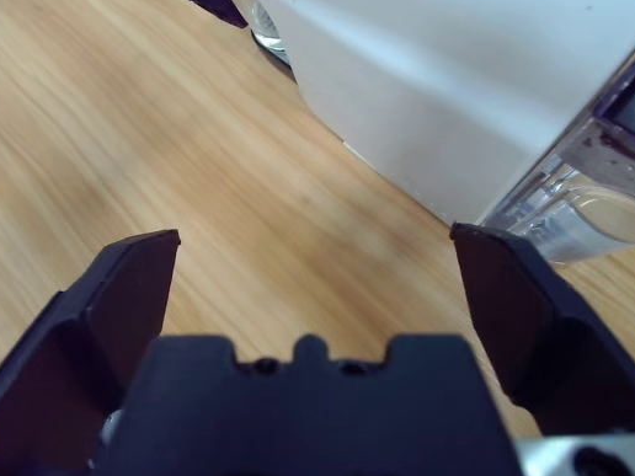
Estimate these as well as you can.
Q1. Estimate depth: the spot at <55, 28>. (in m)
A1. 0.404

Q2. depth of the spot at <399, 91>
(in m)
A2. 0.179

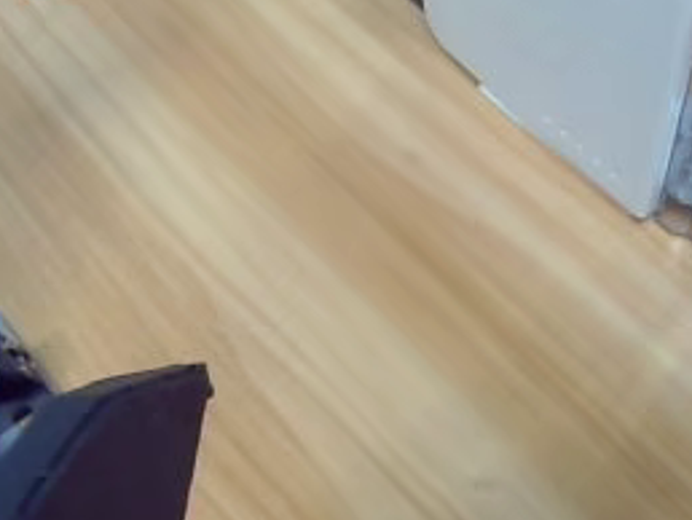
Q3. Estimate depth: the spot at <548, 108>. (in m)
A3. 0.408

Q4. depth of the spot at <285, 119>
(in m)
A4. 0.472

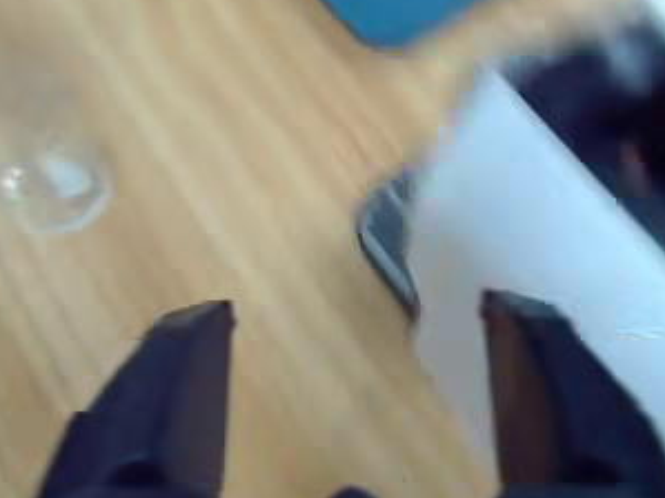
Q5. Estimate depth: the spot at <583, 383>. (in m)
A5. 0.081

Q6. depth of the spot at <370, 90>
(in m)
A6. 0.445

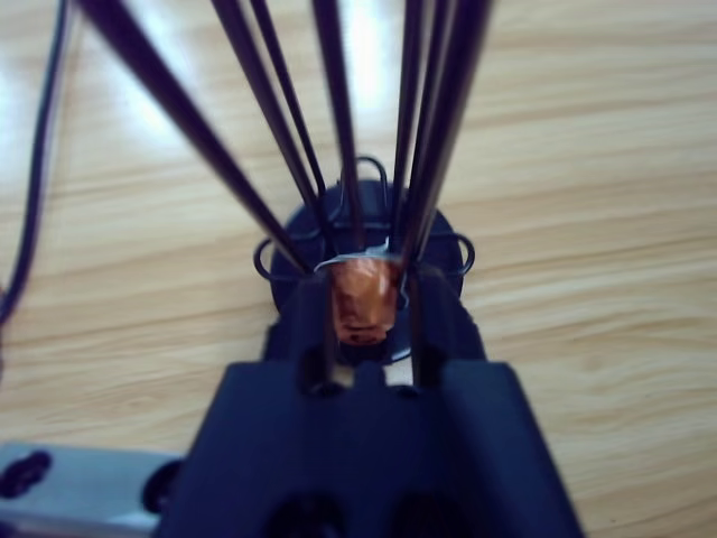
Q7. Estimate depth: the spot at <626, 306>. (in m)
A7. 0.194

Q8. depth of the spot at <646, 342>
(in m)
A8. 0.190

